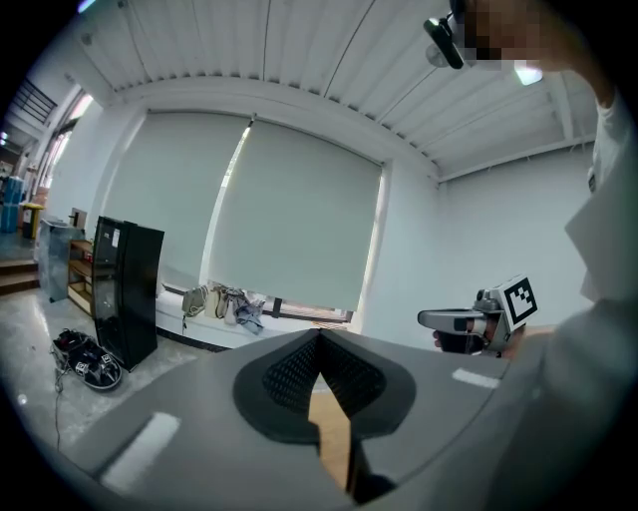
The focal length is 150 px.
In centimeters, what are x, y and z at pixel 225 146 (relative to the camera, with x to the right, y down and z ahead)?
(-103.8, -121.8, 131.2)

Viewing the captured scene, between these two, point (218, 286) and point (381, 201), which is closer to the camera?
point (218, 286)

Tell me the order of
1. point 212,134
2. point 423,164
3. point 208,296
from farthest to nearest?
point 423,164, point 212,134, point 208,296

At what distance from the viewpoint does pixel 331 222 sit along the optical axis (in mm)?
1633

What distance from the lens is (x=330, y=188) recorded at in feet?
5.34

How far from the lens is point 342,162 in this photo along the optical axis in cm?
166.1

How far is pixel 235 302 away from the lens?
113.5 centimetres

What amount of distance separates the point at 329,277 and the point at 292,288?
417 millimetres

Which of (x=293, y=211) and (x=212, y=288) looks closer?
(x=212, y=288)

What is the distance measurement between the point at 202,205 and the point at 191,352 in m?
1.47

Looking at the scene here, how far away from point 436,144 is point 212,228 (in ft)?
9.64

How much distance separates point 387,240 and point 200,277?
207.8 cm

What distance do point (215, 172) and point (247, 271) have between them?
113.5 centimetres

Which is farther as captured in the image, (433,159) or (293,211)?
(433,159)

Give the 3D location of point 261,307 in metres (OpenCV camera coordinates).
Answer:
(-0.595, 0.563, 1.476)

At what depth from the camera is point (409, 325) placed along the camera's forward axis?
5.719 feet

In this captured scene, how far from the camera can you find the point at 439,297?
5.659 feet

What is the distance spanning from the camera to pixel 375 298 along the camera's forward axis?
159.7cm

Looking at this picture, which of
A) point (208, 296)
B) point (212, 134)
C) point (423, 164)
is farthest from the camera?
point (423, 164)

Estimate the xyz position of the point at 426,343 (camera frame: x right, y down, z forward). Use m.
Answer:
(1.583, 1.313, 1.731)

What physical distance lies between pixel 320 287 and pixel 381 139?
194.1 cm

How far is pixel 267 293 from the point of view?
4.898 feet

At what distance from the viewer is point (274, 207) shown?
4.875 ft
